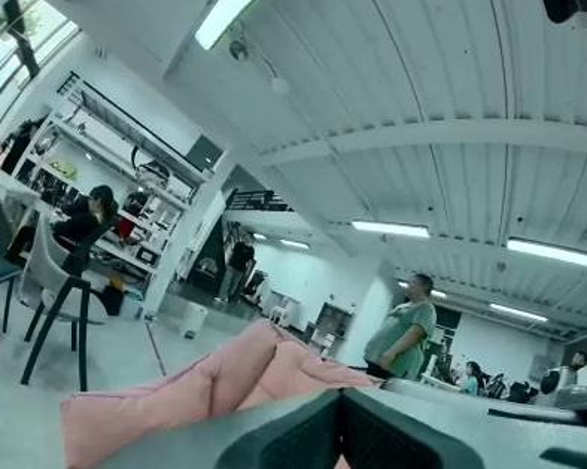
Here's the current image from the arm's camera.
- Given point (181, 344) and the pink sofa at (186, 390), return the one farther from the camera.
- Point (181, 344).
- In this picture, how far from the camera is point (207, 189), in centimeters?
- Roughly 325.5 centimeters.
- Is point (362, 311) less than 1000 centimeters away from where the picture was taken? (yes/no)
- Yes.
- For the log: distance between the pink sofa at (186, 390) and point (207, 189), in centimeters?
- Roughly 308.1 centimeters.
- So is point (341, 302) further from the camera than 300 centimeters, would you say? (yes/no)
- Yes.
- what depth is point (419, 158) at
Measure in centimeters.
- Roughly 221.3 centimeters.
